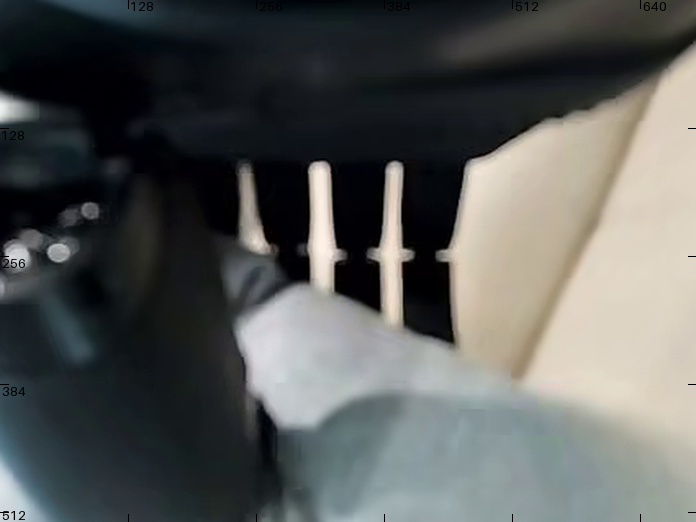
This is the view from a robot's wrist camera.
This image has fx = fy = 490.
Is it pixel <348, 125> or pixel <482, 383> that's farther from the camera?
pixel <482, 383>
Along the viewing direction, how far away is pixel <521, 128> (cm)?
6.6 centimetres
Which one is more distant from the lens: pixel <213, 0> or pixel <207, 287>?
pixel <207, 287>
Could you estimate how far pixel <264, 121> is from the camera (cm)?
6.3 centimetres
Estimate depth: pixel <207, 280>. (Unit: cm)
7.2 centimetres
